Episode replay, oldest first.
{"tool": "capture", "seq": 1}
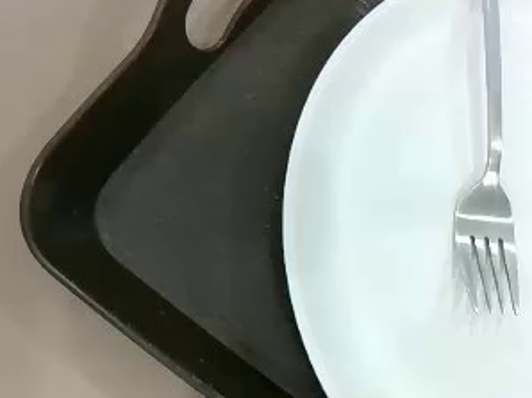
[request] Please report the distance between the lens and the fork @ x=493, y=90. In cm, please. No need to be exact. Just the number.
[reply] 27
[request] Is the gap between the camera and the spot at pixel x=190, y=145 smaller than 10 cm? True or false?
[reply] false
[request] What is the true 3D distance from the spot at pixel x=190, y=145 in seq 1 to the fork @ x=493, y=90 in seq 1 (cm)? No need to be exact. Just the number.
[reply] 13
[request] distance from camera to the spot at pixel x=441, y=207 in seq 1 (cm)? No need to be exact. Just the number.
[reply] 26
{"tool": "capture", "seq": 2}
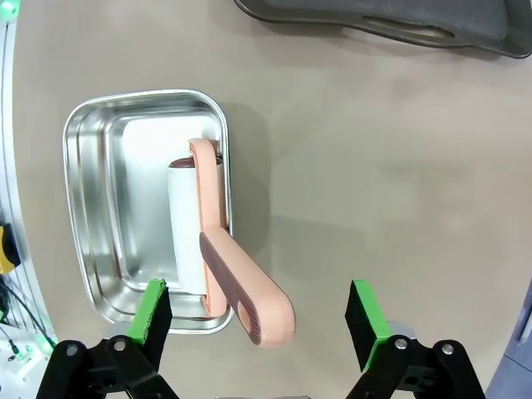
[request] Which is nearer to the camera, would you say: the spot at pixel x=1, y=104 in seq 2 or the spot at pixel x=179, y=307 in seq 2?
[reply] spot at pixel x=179, y=307 in seq 2
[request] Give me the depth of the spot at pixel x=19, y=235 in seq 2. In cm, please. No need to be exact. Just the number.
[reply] 44
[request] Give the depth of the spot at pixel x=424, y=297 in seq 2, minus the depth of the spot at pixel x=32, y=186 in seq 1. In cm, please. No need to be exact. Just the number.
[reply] 7
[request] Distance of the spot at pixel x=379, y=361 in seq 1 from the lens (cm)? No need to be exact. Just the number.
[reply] 24
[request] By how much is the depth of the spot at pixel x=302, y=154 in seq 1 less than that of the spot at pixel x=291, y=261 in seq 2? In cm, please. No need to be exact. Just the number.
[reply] 4
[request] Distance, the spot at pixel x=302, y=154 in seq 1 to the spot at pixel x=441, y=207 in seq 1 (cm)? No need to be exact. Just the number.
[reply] 7
